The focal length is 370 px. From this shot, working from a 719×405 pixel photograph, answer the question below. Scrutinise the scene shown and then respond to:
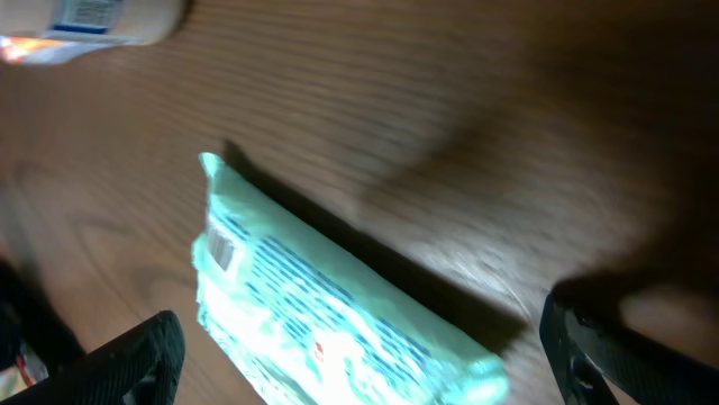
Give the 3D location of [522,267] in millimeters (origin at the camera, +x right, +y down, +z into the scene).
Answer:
(45, 18, 98)

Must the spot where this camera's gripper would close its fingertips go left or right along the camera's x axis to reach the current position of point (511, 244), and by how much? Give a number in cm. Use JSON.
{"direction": "right", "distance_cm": 4.2}

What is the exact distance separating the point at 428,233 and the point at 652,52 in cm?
6.7

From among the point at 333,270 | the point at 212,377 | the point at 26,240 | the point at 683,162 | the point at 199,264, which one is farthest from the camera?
the point at 26,240

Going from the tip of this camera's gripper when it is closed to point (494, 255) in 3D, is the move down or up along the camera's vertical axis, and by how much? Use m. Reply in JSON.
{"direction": "up", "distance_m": 0.020}

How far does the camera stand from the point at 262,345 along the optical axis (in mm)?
132

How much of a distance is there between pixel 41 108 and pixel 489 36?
30.3 cm

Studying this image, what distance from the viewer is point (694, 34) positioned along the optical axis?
6.8cm

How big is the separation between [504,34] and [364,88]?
0.134 feet

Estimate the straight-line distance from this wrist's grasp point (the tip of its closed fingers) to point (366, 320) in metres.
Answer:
0.014

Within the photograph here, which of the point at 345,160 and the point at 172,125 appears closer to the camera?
the point at 345,160

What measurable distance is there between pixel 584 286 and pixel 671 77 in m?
0.050

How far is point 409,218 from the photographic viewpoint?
113 millimetres

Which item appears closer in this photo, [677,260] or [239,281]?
[677,260]

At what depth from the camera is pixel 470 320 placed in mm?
111

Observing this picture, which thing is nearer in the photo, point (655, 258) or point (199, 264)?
point (655, 258)

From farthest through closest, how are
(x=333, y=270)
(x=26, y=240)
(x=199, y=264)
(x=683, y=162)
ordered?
(x=26, y=240), (x=199, y=264), (x=333, y=270), (x=683, y=162)

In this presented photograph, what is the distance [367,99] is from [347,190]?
0.031 meters

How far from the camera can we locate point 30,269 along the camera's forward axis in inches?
15.15

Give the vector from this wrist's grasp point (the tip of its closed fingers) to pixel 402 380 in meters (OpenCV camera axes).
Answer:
(0.013, 0.017, 0.009)

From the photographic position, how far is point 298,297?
0.395 feet

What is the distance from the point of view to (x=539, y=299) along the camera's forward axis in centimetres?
9.8

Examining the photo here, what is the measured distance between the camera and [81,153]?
23.5cm

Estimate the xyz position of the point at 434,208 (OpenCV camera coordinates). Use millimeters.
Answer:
(23, 2, 108)

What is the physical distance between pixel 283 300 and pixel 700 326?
110 mm

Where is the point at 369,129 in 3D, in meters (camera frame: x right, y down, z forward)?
(0.004, -0.022, 0.113)

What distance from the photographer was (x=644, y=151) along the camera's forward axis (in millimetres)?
77
